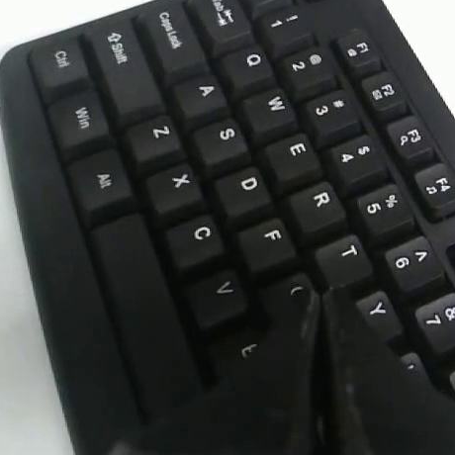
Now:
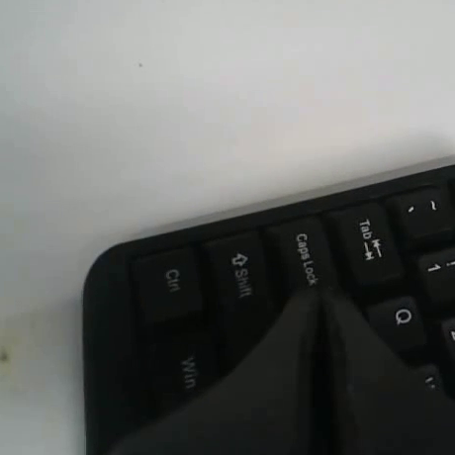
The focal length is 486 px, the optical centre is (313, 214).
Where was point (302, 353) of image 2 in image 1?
on the gripper
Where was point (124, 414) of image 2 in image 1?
[35, 157]
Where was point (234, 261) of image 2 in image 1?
[110, 39]
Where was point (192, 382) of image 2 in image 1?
[86, 125]
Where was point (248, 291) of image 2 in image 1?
[124, 58]
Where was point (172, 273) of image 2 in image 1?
[60, 54]
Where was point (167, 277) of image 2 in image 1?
[56, 57]
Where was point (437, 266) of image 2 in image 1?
[278, 23]
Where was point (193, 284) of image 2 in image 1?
[78, 60]
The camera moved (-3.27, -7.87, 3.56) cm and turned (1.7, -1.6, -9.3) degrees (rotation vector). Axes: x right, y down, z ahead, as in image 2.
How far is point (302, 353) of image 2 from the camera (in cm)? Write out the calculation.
In image 1: it moves with the camera, so can't triangulate
Depth ≈ 8.4 cm
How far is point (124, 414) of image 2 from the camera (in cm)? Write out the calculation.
In image 1: (35, 157)
Lens distortion: small
With the camera's turn undone = (35, 157) rotated by (-1.7, 1.6, 9.3) degrees = (65, 130)
Parallax in y = 130 − 414 = -284 px
Pixels from centre = 130 − 214 = -84 px
Depth = (focal length × move down − pixels from centre × move ahead) ÷ parallax = (486 × (-7.87) − (-84) × 3.56) ÷ (-284) = (-3824.82 − (-299.04)) ÷ (-284) = -3525.78 ÷ (-284) = 12.4 cm
